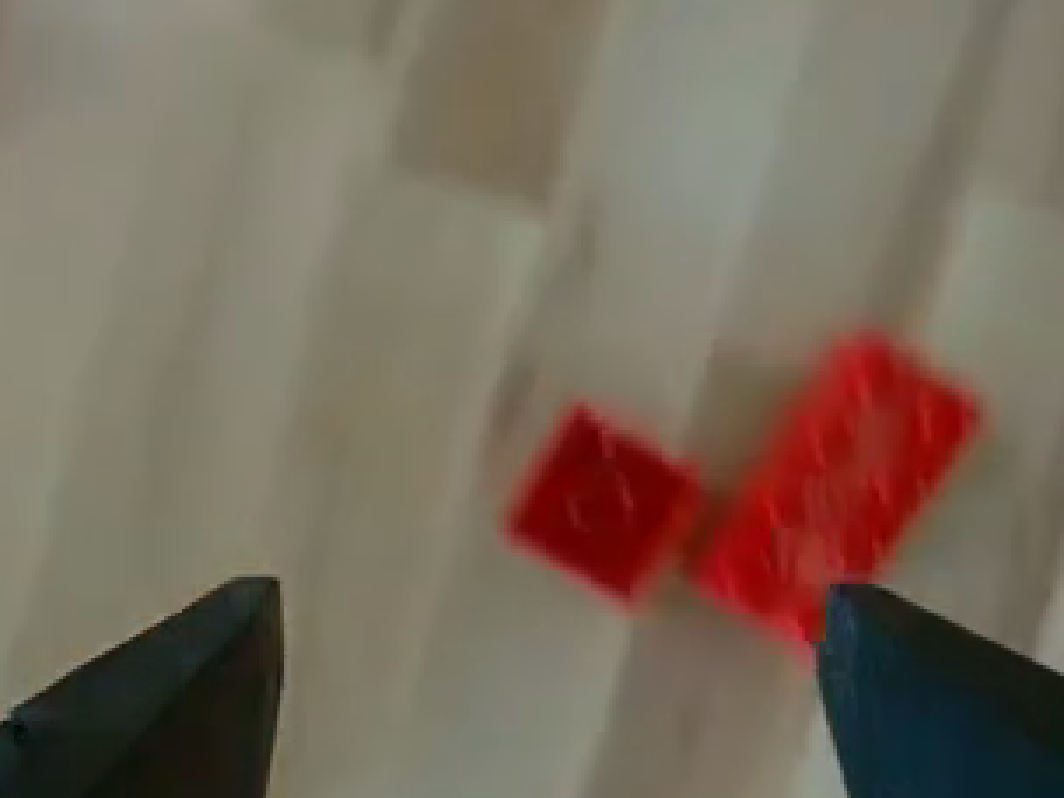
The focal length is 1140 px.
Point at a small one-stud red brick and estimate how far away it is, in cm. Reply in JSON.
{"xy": [607, 502], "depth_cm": 23.3}
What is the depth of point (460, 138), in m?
0.25
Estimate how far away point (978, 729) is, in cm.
8.1
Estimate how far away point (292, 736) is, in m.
0.26
